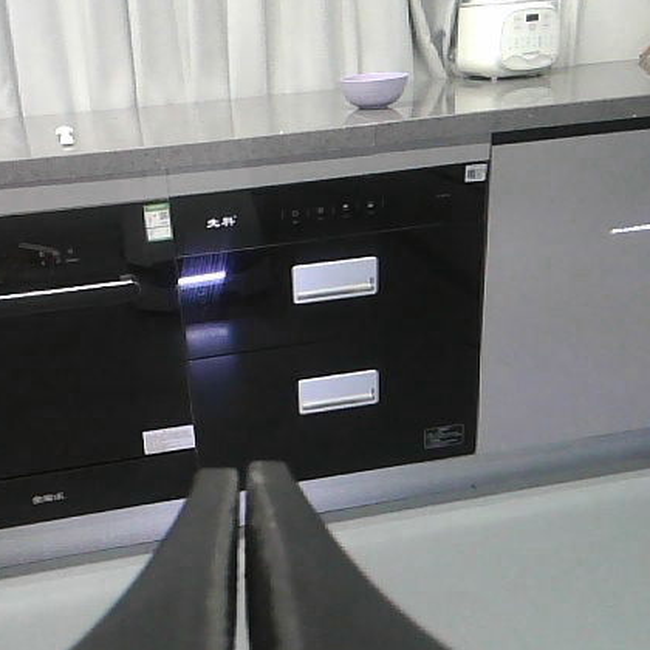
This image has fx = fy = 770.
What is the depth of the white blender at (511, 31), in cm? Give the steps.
Real size ≈ 22.4 cm
Edges: (457, 31), (559, 31)
Size in pixels = 559 − 457 = 102 px
Distance from the camera = focal length × real size ÷ size in pixels = 770 × 22.4 ÷ 102 = 169.1 cm
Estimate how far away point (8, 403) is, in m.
1.41
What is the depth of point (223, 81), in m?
1.88
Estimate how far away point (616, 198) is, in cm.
146.2
